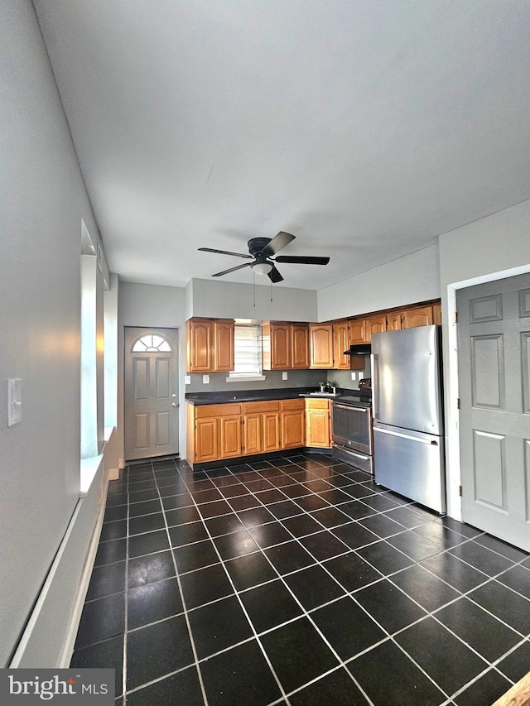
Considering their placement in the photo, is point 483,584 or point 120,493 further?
point 120,493

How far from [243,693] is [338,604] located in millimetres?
730

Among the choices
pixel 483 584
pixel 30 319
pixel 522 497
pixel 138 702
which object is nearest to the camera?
pixel 30 319

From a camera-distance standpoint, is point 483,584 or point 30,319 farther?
point 483,584

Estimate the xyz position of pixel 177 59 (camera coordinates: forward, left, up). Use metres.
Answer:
(1.24, 0.35, 1.18)

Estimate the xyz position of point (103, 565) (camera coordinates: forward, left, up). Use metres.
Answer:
(2.24, 1.18, -1.55)

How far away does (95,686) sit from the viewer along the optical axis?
115 cm

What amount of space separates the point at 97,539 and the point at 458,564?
2.79 m

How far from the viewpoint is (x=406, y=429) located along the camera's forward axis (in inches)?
131

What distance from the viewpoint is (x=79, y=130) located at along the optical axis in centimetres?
161

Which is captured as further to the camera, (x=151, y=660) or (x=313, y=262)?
(x=313, y=262)

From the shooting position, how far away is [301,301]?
17.0ft

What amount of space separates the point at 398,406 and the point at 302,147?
275 centimetres

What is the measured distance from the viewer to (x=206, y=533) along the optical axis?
8.67 feet

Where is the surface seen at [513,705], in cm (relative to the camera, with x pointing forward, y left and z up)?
(90, -73, -103)

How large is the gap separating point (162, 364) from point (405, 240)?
374cm

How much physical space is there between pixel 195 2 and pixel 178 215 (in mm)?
1619

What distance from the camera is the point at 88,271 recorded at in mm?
2512

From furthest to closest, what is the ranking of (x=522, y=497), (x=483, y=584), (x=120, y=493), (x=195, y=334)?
(x=195, y=334), (x=120, y=493), (x=522, y=497), (x=483, y=584)

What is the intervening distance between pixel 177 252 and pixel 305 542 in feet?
10.1

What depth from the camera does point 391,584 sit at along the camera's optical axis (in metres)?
2.01

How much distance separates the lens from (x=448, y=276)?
2.91 meters

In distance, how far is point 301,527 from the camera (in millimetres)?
2709
